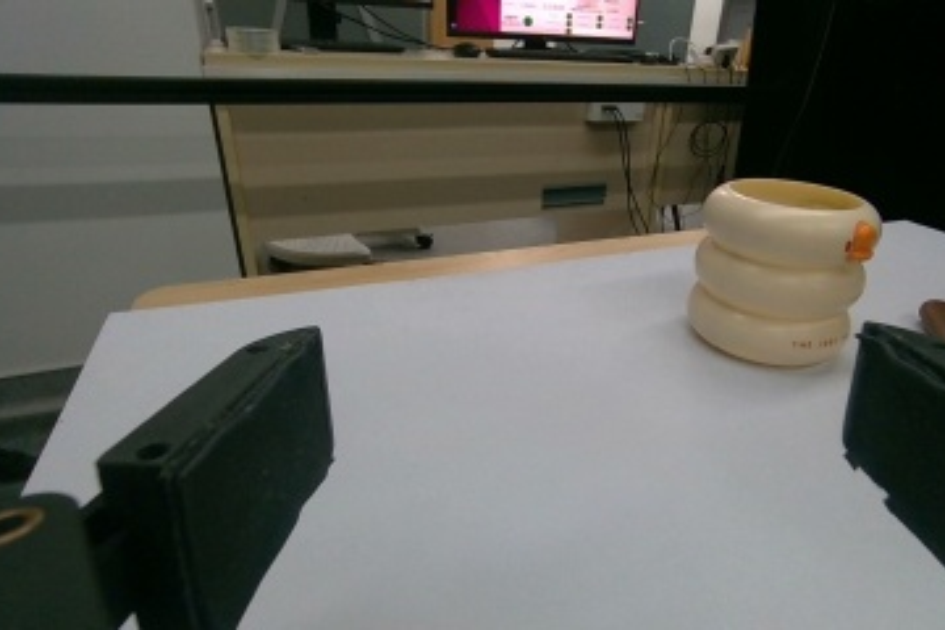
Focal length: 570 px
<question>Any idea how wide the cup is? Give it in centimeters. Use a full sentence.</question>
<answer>From the image, the width of the cup is estimated at 10.0 cm.</answer>
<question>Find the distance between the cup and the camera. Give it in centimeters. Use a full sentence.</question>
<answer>The estimated depth of the cup from the camera is 32.9 cm.</answer>
